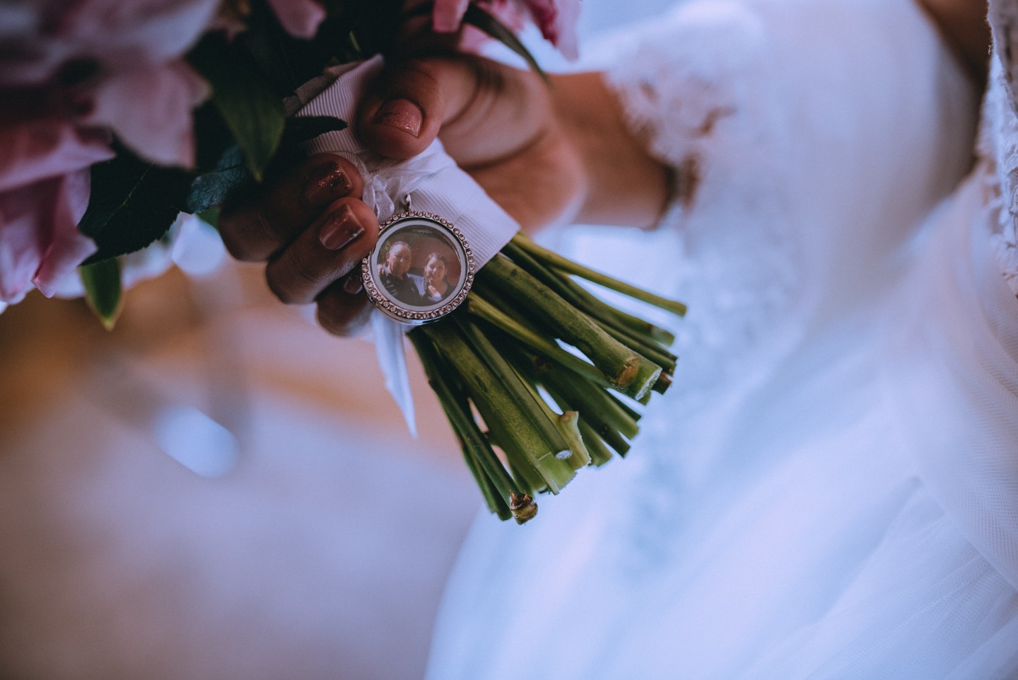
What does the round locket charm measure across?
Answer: The round locket charm: about 2.9 centimeters.
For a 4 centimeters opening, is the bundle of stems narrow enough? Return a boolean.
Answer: false
